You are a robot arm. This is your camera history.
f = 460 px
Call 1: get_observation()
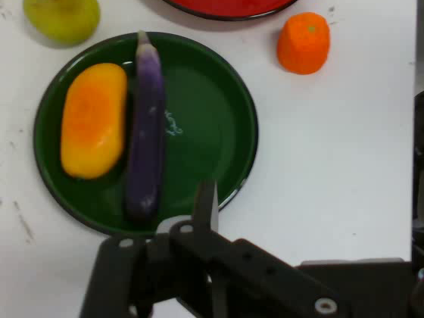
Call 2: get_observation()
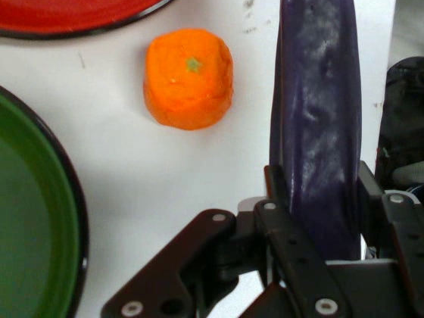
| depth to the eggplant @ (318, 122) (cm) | 18 |
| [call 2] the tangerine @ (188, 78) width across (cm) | 5 |
